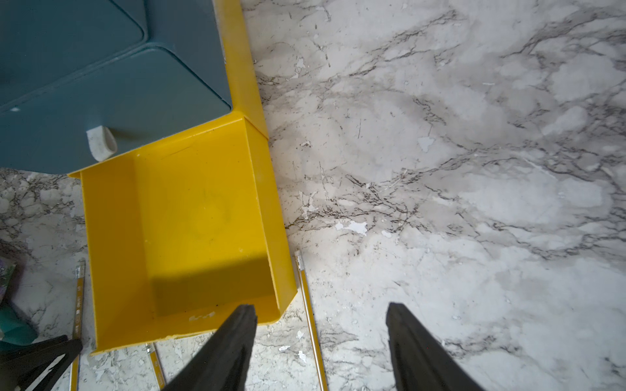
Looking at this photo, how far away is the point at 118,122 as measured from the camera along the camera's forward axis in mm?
157

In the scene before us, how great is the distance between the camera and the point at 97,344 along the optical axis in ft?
0.66

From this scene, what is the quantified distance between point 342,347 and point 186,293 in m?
0.18

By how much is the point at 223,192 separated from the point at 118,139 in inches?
4.08

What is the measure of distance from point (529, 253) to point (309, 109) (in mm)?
252

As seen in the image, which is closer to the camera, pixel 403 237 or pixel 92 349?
pixel 403 237

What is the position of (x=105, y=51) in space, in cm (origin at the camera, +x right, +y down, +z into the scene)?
(-10.3, -6.5, 10.8)

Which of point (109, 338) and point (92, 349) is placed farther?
point (92, 349)

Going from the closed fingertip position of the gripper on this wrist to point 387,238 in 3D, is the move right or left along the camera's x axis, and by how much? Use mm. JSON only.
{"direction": "right", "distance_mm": 74}

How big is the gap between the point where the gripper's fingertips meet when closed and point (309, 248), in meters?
0.14

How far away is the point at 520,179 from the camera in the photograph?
0.21m

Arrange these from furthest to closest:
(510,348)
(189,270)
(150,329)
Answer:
(189,270) > (150,329) > (510,348)

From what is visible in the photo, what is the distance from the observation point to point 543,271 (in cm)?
19.7

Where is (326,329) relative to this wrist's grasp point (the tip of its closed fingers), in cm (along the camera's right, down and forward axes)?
(1.2, 7.9, 13.1)

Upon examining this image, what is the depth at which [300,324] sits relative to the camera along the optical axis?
232mm

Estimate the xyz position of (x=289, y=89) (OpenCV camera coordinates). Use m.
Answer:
(-0.030, -0.116, 0.260)

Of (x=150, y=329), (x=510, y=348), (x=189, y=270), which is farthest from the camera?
(x=189, y=270)

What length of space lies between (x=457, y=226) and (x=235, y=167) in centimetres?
24.3

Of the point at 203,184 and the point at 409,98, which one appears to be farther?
the point at 203,184

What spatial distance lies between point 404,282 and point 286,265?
0.12 m

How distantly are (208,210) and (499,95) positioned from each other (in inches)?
13.01

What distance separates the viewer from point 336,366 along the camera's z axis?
8.69 inches

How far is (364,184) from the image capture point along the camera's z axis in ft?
0.77

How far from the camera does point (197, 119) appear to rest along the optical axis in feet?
0.58

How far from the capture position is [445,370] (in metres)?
0.06

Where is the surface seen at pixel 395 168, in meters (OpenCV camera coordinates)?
(0.085, -0.025, 0.229)

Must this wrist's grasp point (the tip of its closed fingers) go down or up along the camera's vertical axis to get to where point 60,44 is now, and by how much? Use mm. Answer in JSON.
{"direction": "up", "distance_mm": 114}
